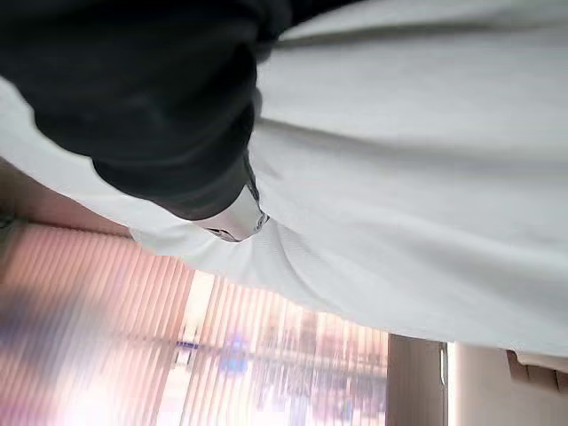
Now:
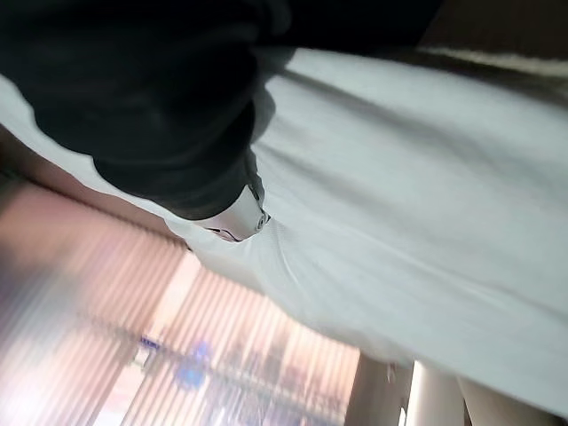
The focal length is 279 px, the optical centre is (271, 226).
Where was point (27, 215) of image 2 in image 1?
[36, 252]
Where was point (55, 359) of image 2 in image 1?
[104, 380]
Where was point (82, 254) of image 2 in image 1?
[100, 277]
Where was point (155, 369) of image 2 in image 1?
[199, 366]
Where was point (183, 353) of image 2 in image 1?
[221, 346]
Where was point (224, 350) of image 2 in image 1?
[259, 335]
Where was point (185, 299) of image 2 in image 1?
[210, 296]
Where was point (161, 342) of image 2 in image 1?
[197, 341]
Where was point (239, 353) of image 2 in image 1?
[273, 335]
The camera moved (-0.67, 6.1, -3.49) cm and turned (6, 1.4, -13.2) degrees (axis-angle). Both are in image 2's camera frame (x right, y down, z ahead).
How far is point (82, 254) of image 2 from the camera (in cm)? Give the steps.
Match in image 1: (100, 277)
Lens distortion: small
Without the rotation = (100, 277) rotated by (-6, -1.4, 13.2) degrees = (77, 266)
Shift in y = 266 − 254 = 12 px
Pixels from centre = 266 − 226 = 40 px
Depth = (focal length × move down − pixels from centre × move ahead) ÷ shift = (279 × 6.1 − 40 × (-3.49)) ÷ 12 = (1701.9 − (-139.6)) ÷ 12 = 1841.5 ÷ 12 = 153.5 cm
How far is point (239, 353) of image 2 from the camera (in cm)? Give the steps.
Match in image 1: (273, 335)
Lens distortion: small
Without the rotation = (273, 335) rotated by (-6, -1.4, 13.2) degrees = (237, 367)
Shift in y = 367 − 353 = 14 px
Pixels from centre = 367 − 226 = 141 px
Depth = (focal length × move down − pixels from centre × move ahead) ÷ shift = (279 × 6.1 − 141 × (-3.49)) ÷ 14 = (1701.9 − (-492.09)) ÷ 14 = 2193.99 ÷ 14 = 156.7 cm
